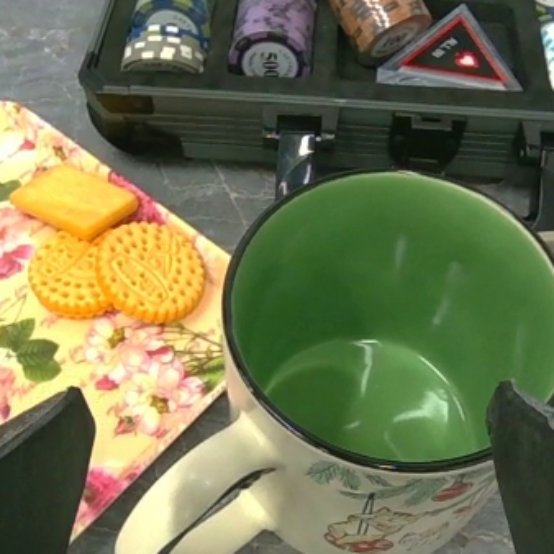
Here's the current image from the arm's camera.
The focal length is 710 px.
Query: Edge to edge, how wide is the yellow biscuit at <148, 256> in cm? Answer in JSON.
Result: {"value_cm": 4.6}
Query: What is the distance between the yellow biscuit at <148, 256> and the green-lined mug at <399, 305>, measured point to point in cm? Answer in JSON.
Result: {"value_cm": 11.3}
